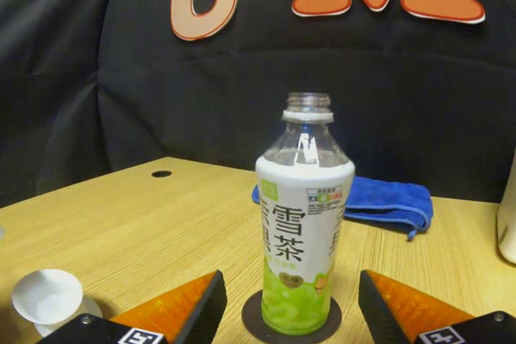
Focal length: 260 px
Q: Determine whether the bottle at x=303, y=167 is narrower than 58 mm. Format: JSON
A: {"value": true}
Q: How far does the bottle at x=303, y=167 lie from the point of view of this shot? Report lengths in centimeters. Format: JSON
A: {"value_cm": 12.7}
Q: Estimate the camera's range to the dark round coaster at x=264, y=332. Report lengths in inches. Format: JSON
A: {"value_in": 7.0}
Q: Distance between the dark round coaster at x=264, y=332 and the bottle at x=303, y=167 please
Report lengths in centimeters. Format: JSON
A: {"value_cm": 17.0}
